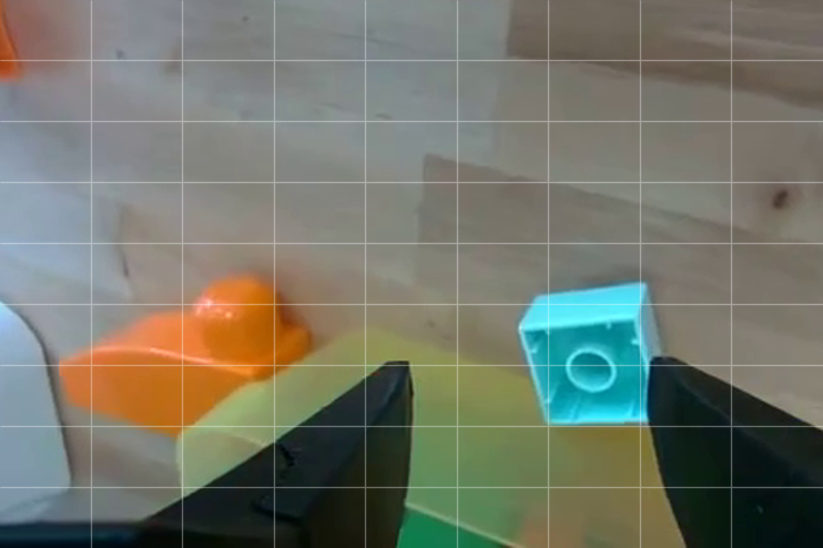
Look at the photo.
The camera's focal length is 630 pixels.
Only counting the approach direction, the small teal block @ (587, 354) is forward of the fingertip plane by 5.3 cm.
